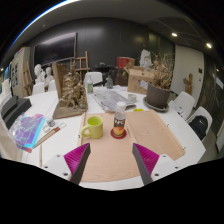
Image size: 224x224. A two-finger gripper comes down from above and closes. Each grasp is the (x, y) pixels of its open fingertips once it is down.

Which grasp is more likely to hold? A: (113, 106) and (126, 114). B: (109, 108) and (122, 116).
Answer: A

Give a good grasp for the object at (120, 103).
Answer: [[113, 109], [127, 111]]

